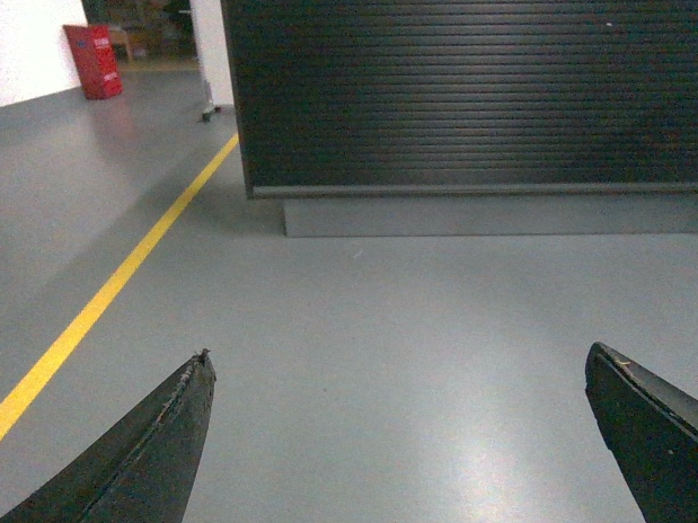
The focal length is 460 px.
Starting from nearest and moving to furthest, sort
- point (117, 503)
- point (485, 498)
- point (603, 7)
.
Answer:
1. point (117, 503)
2. point (485, 498)
3. point (603, 7)

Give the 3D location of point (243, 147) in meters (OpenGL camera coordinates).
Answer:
(-0.289, 0.313, -1.251)

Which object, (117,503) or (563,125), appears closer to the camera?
(117,503)

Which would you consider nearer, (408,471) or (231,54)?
(408,471)

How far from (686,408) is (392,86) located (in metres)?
1.17

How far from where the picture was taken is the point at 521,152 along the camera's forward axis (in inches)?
47.60

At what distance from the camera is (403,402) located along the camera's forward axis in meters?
0.83

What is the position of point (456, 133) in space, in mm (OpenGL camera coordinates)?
(280, 336, -1191)

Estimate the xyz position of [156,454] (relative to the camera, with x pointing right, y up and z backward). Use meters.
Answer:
(-0.033, -0.033, -0.077)

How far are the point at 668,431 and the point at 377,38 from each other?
3.820 ft

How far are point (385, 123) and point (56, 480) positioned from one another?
1187mm

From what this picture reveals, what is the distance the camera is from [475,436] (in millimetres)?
765

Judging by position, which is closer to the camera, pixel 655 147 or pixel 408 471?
pixel 408 471

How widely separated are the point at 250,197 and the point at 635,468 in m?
1.32

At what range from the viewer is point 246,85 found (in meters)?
1.16

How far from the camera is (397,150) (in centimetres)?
121.7

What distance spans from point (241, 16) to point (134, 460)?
1207 millimetres

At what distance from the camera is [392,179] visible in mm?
1253

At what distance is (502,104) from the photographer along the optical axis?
1.15 metres

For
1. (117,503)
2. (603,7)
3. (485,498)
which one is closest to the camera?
(117,503)

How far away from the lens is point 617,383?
8.5cm

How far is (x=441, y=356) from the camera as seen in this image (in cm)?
93.2

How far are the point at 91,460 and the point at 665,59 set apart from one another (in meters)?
1.40
